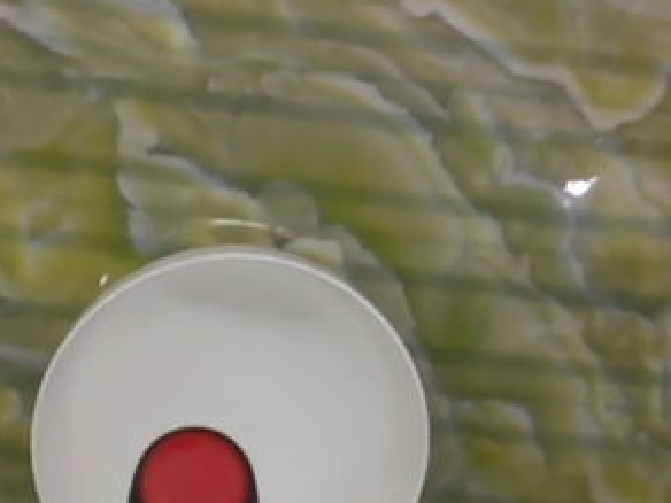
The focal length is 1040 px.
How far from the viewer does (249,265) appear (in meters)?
0.497

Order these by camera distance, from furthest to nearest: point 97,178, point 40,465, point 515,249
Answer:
point 515,249 > point 97,178 > point 40,465

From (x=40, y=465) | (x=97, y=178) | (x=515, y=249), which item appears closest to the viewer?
(x=40, y=465)

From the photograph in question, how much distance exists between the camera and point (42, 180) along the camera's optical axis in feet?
1.704

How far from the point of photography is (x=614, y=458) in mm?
587

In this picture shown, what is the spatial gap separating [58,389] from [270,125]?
0.557 feet

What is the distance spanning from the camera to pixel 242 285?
516 mm

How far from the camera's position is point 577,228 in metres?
0.559

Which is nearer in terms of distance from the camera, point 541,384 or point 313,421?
point 313,421

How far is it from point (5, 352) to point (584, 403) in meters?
0.312

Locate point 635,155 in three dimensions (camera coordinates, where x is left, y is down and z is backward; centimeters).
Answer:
(-15.2, -4.9, -55.5)

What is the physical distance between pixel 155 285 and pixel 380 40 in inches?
6.56

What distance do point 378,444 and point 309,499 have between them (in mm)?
50

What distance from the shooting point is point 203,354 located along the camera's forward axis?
1.728ft

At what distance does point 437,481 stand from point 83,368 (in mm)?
208

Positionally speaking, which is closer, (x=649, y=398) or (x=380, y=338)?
(x=380, y=338)

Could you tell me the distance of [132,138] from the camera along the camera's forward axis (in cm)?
52.1

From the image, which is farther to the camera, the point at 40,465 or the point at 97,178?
the point at 97,178

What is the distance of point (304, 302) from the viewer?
51.7 centimetres

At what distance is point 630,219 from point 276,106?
0.633 ft

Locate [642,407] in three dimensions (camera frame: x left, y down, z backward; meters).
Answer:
(-0.163, 0.084, -0.583)

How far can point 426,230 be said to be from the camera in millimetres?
550

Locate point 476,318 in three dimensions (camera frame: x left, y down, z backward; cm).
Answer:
(-7.4, 3.5, -56.2)
